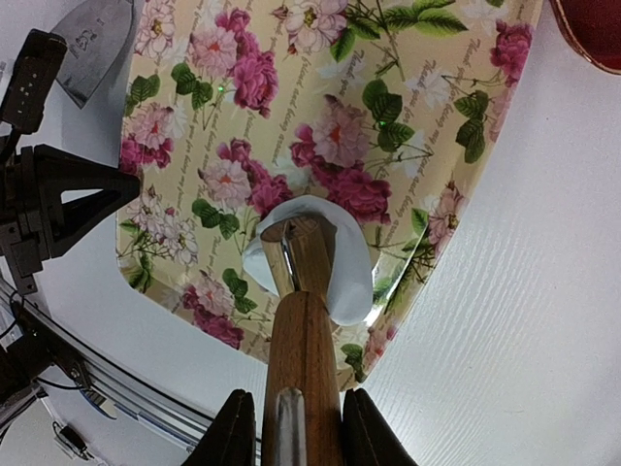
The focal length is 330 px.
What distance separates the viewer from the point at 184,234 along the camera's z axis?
229mm

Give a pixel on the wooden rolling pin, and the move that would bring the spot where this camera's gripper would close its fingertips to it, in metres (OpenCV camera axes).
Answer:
(303, 340), offset (-0.002, -0.014, 0.020)

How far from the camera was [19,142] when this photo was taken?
0.274 meters

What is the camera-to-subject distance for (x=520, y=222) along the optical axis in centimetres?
15.7

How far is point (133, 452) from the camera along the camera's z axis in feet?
1.491

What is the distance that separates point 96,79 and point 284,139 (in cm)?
17.0

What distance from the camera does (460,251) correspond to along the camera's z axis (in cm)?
17.5

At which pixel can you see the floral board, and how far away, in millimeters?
(291, 97), 172 millimeters

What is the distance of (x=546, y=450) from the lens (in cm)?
20.4

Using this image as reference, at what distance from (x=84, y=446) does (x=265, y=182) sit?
2.737 ft

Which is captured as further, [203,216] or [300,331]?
[203,216]

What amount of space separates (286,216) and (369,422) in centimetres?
11.7

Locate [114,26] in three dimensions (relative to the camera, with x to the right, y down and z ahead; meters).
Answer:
(-0.140, -0.153, 0.188)

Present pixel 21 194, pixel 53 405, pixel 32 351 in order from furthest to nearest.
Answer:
pixel 53 405 → pixel 32 351 → pixel 21 194

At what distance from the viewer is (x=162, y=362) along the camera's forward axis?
0.311m

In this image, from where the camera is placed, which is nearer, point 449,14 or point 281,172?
point 449,14

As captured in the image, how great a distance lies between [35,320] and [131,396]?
213 mm

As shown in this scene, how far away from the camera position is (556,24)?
0.370 feet

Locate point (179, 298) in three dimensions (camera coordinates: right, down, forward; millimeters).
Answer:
(-101, 53, 255)

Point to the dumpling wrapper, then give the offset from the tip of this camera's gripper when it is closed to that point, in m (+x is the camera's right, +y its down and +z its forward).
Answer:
(351, 283), offset (0.022, -0.026, 0.069)
